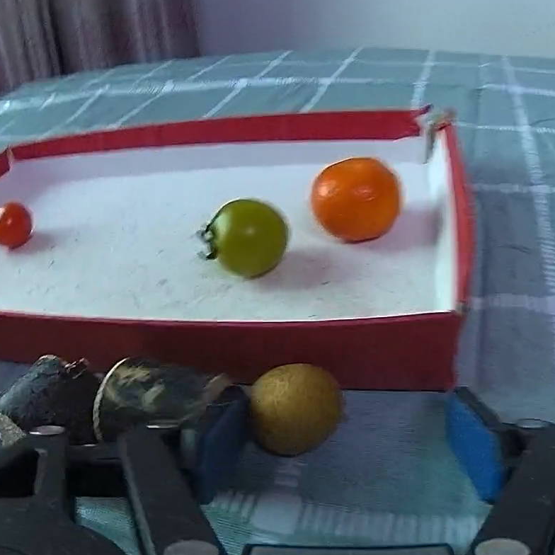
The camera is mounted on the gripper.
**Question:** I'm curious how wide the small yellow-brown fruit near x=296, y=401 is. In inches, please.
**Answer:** I'd estimate 0.9 in.

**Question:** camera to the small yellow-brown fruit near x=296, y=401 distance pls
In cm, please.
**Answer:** I'd say 12.9 cm.

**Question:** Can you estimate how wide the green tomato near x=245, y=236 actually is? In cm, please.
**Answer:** It measures about 3.5 cm.

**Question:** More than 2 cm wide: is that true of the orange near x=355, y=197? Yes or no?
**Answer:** Yes

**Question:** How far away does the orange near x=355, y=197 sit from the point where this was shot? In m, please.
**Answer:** Somewhere near 0.242 m.

